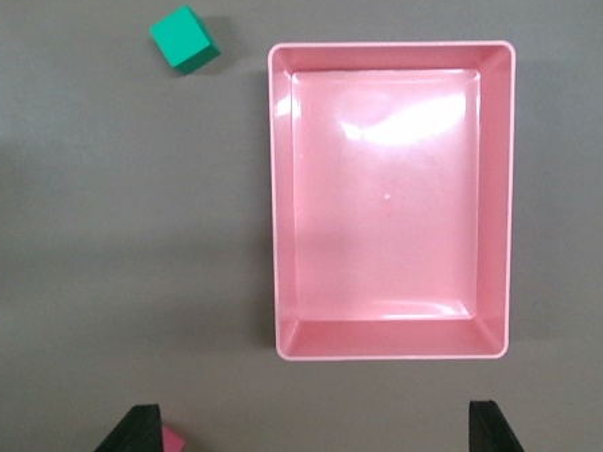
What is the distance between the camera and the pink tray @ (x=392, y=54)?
Close to 535 millimeters.
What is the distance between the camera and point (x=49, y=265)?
Close to 671 millimeters.
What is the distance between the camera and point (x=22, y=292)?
Close to 680 millimeters.
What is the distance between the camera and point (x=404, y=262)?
Close to 623 millimeters.
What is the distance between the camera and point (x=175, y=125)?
Close to 629 millimeters.
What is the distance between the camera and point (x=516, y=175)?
Close to 593 millimeters.
